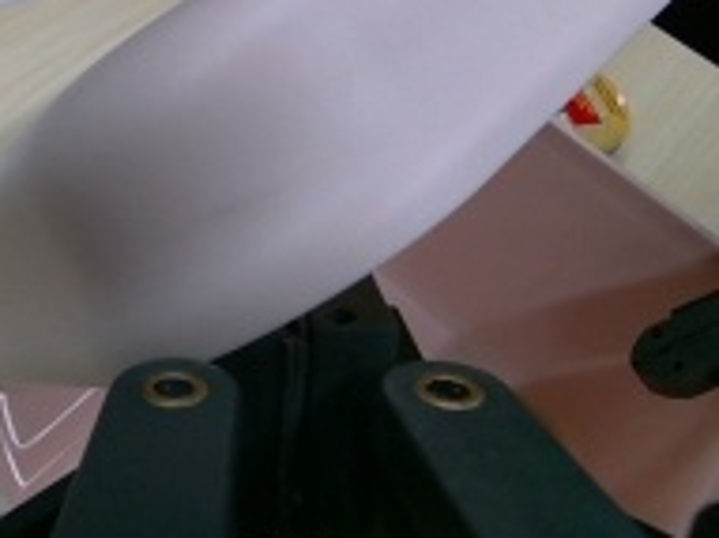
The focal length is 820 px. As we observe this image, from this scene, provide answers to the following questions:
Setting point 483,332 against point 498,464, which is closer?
point 498,464

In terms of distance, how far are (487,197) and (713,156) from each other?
239 millimetres

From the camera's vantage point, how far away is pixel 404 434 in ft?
0.235

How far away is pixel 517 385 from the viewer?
383 millimetres

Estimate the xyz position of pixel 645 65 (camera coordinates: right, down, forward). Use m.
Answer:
(0.171, -0.126, 0.540)

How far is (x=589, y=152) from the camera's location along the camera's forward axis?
11.63 inches

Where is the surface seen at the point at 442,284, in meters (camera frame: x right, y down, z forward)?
(0.034, 0.006, 0.378)

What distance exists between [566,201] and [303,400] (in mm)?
242

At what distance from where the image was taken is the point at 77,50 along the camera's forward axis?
0.410 meters

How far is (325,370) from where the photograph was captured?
0.086 metres

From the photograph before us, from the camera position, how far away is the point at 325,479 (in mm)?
85

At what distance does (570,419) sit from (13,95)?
296 millimetres

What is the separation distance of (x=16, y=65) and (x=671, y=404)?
32.8 cm

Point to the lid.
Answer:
(370, 126)

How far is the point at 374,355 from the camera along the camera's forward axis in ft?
0.286

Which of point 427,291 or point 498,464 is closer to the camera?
point 498,464

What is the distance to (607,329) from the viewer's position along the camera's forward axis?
1.110 ft
